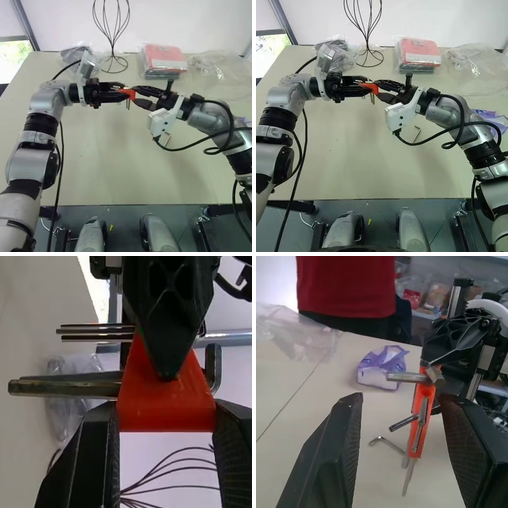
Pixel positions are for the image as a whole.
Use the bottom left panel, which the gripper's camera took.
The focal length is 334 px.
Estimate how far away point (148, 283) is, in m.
0.094
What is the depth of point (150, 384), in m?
0.099
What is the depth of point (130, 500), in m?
0.631
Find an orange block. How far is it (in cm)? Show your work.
Position in the image: (168, 396)
Endpoints: (121, 382), (206, 382)
Size in pixels = 206 - 121 = 85 px
Actual size ≈ 2.5 cm
Depth = focal length × actual size / size in pixels = 334 × 2.5 / 85 = 9.8 cm
